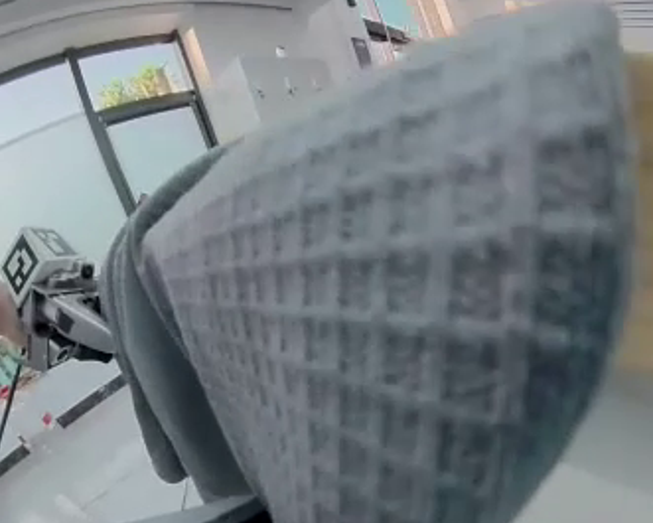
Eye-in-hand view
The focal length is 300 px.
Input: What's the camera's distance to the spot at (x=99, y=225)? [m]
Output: 1.963
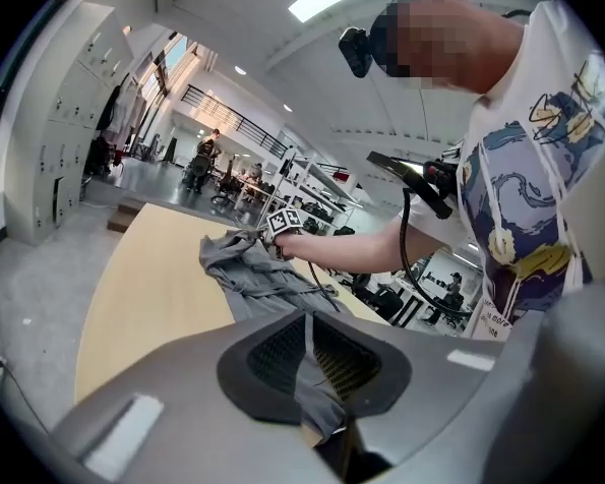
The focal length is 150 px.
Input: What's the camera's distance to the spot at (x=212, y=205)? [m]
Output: 2.966
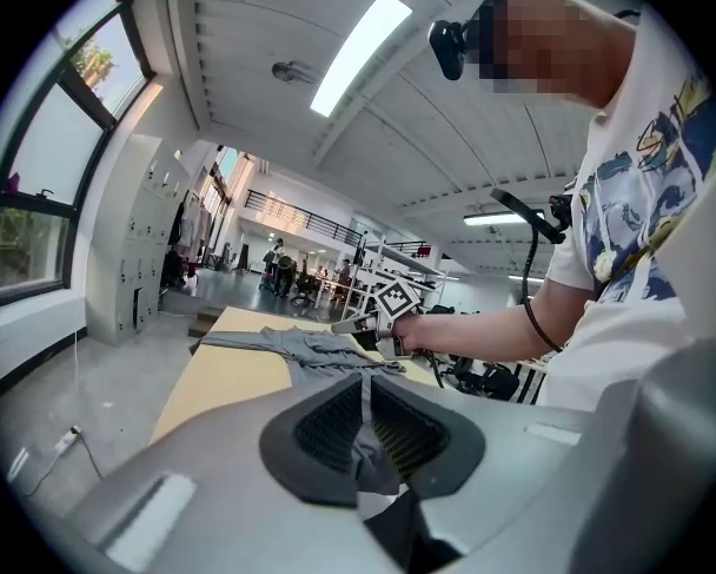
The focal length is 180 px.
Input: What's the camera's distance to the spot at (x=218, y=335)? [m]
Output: 0.576
